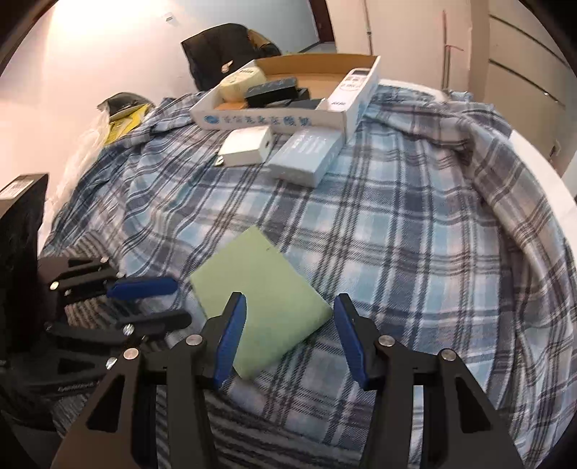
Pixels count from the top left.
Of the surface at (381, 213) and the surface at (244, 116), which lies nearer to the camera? The surface at (381, 213)
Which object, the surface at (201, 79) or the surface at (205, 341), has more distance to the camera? The surface at (201, 79)
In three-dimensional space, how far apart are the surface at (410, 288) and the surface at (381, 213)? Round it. 0.06m
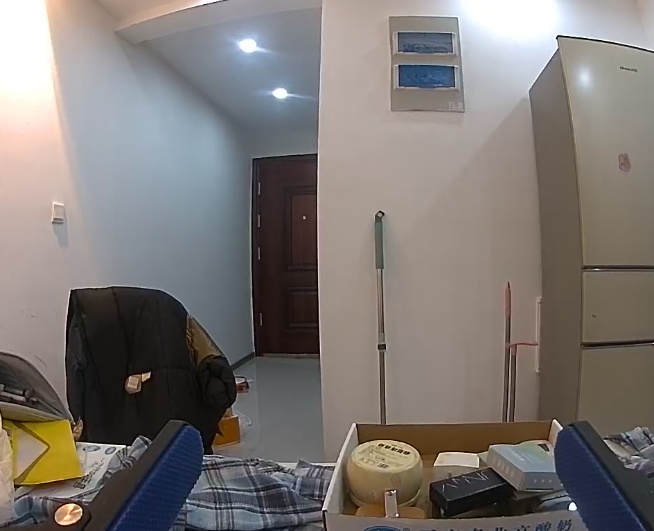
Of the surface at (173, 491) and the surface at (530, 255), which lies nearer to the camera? The surface at (173, 491)
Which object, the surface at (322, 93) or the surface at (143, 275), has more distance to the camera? The surface at (143, 275)
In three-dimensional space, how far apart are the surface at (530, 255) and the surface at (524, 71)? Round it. 0.86m
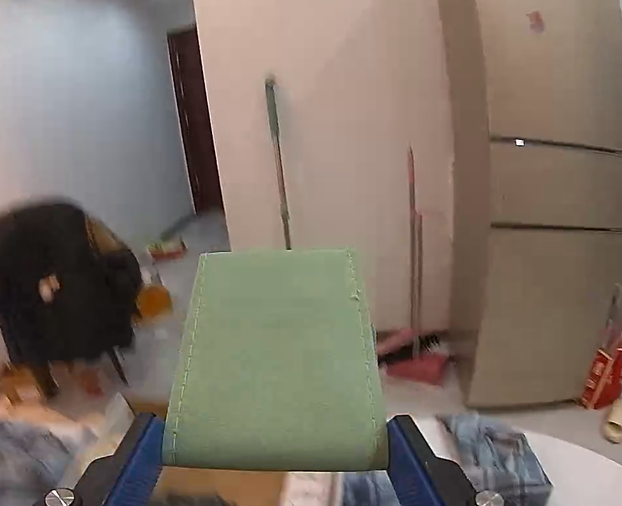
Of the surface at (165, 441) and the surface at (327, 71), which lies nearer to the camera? The surface at (165, 441)
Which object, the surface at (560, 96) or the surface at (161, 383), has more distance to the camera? The surface at (161, 383)
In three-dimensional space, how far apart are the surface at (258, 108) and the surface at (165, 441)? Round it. 1.53m
